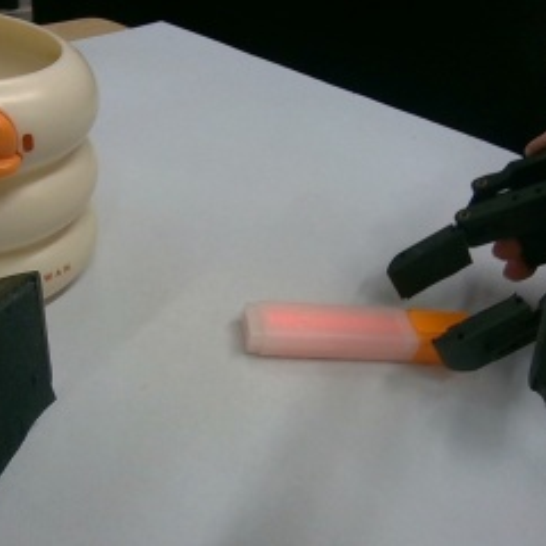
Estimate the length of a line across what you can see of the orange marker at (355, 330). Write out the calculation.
Actual size: about 2.6 cm
Endpoints: (354, 358), (356, 305)
Size in the image = sqrt((356 - 354)^2 + (358 - 305)^2) = 53 px
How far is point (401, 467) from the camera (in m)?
0.19
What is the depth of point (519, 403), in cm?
23.2
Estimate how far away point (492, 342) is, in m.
0.20
